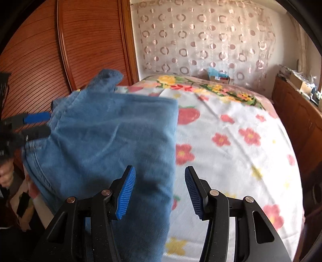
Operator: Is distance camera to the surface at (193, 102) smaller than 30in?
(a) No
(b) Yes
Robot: b
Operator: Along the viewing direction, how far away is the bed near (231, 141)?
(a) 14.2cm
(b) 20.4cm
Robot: b
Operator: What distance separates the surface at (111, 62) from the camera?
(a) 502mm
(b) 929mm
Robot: b
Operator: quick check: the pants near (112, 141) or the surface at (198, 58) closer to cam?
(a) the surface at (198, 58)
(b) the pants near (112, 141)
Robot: b
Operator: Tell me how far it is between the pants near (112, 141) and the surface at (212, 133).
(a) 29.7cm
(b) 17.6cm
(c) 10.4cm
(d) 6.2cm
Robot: b
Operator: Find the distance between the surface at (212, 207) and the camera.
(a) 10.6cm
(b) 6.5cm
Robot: b
